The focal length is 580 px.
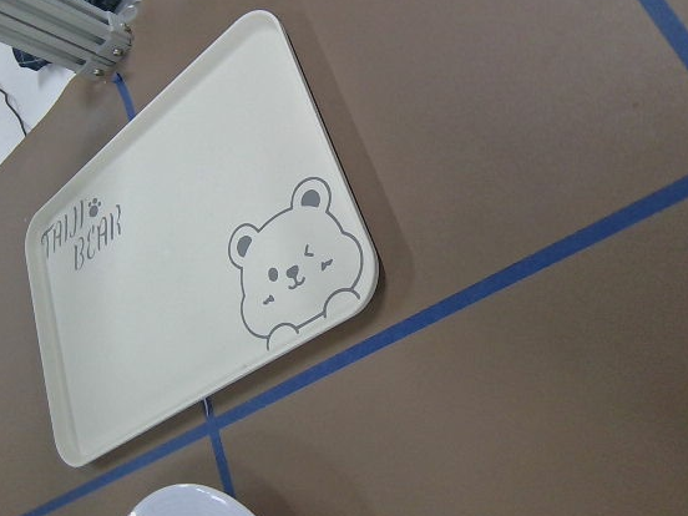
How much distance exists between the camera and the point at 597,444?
299 mm

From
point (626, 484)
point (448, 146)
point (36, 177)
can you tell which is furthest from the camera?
point (36, 177)

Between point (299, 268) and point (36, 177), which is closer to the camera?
point (299, 268)

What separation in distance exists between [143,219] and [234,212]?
0.372ft

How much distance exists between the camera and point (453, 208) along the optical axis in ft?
1.17

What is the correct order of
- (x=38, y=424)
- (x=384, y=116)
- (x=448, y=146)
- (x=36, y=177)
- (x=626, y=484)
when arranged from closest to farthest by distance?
(x=626, y=484) → (x=448, y=146) → (x=384, y=116) → (x=38, y=424) → (x=36, y=177)

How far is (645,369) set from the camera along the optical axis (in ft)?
0.95

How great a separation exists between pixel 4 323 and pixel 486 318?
555mm

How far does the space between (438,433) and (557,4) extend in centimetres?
26.1

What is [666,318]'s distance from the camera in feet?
0.94

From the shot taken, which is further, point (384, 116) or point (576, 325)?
point (384, 116)

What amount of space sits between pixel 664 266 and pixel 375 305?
168 millimetres

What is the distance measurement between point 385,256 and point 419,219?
1.29 inches

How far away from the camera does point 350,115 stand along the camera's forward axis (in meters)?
0.41

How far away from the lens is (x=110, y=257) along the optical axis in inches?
21.38

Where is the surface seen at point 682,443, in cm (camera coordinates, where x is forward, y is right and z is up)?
(27.9, 16.1, -8.8)

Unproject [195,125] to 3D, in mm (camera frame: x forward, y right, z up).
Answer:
(496, -129, 115)

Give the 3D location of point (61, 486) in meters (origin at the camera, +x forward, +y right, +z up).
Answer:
(0.550, -0.268, -0.217)

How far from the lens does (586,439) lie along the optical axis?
0.990ft

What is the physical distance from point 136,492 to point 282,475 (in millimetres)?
161

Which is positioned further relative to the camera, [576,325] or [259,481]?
[259,481]

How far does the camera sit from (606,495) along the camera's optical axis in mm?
294

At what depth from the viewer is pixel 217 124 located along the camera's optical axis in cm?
48.1
